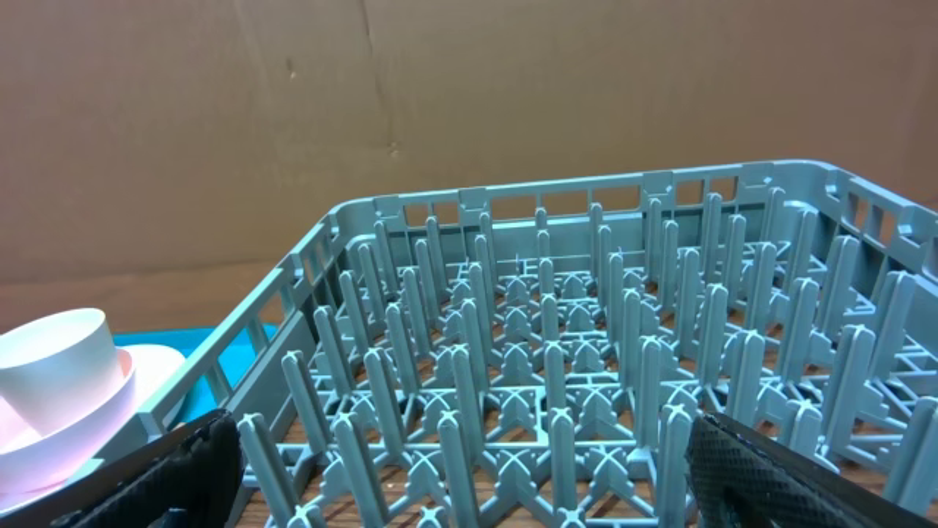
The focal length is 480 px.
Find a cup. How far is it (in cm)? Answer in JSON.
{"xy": [60, 364], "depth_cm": 30.1}
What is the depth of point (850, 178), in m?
0.398
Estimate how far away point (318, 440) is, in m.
0.310
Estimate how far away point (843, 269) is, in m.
0.368
